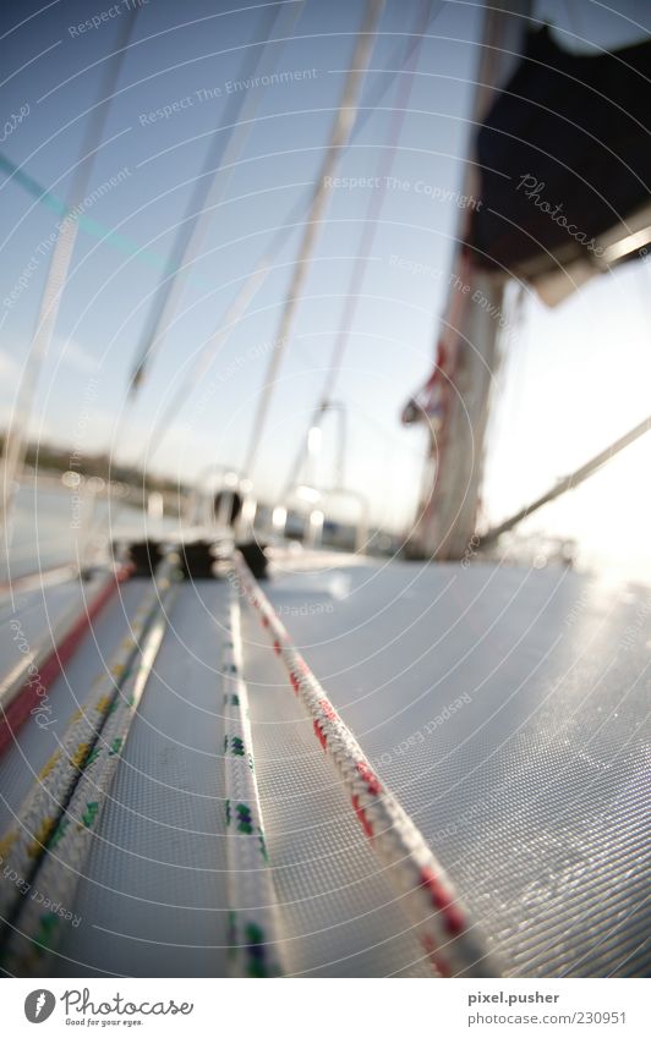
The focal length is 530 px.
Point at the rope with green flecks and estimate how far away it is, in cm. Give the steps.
Position in the image: (244, 827)
Edges: (229, 574), (255, 973)
Span in the image = sqrt((255 - 229)**2 + (973 - 574)**2) = 400 px
Physical span ~ 30.0 cm
Distance from the camera = focal length * physical span / span in the image = 530 * 30.0 / 400 = 39.8 cm
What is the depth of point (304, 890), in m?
0.40
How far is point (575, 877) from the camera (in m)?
0.43
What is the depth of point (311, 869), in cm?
42.1
